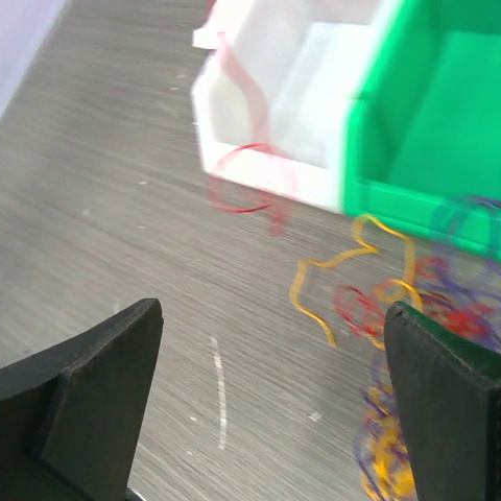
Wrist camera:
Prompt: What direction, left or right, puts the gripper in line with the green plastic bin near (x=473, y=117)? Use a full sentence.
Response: Relative to the gripper, the green plastic bin near (x=473, y=117) is on the right.

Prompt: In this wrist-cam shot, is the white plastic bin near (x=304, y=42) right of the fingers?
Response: Yes.

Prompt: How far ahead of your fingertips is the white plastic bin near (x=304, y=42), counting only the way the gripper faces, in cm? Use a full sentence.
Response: In the pointing direction, the distance still to close between the jaws and the white plastic bin near (x=304, y=42) is 31.4 cm.

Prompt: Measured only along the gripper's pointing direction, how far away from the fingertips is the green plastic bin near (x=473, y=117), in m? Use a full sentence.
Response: The fingertips would draw level with the green plastic bin near (x=473, y=117) after a forward move of 0.192 m.

